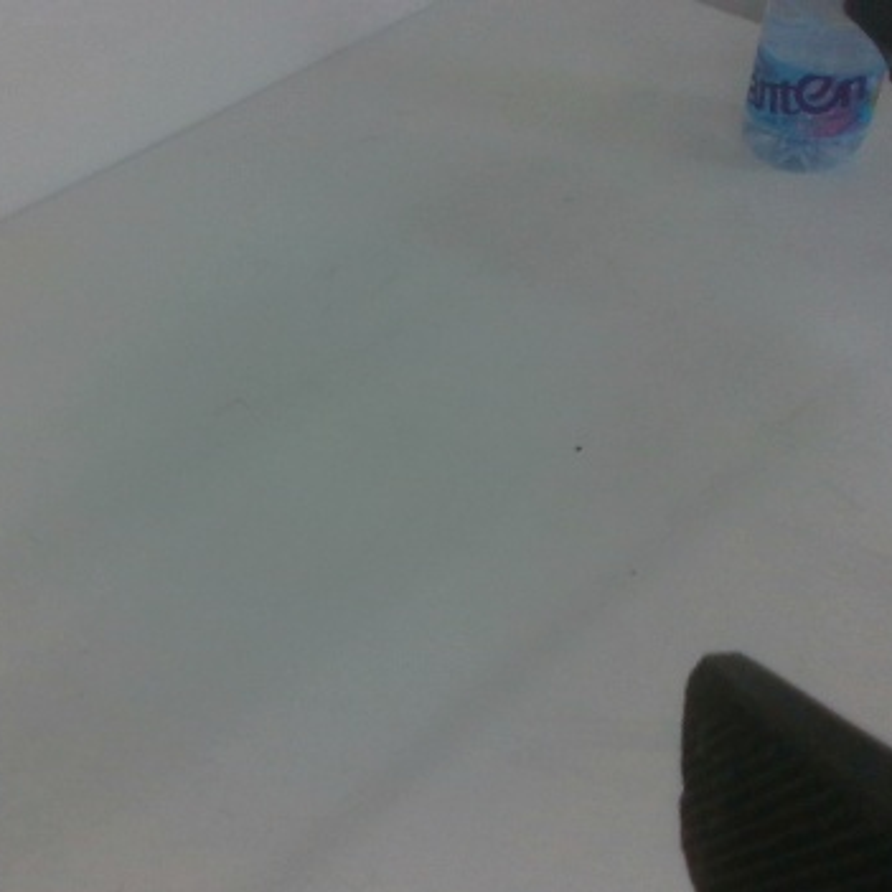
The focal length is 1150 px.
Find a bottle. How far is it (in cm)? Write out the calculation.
Pixel: (819, 62)
Endpoints: (752, 72), (874, 98)
Span in pixels = sqrt((874 - 752)**2 + (98 - 72)**2) = 125 px
Actual span ~ 6.0 cm
Depth = focal length * actual span / span in pixels = 1150 * 6.0 / 125 = 55.2 cm
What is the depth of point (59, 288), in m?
0.597
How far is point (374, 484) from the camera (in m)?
0.484
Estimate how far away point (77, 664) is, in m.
0.435
